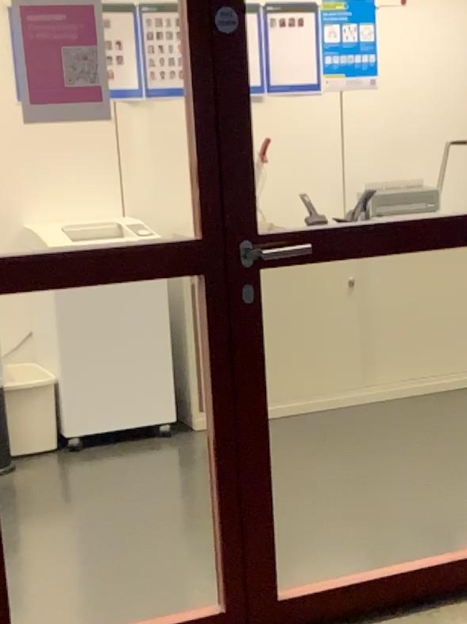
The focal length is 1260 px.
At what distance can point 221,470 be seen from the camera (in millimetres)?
3312

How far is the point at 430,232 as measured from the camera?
3.53m

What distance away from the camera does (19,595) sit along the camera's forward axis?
3.75 meters

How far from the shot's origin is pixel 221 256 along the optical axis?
3190 mm

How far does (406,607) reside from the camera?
3526 mm

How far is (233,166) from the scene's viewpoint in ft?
10.4

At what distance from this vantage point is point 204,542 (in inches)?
165
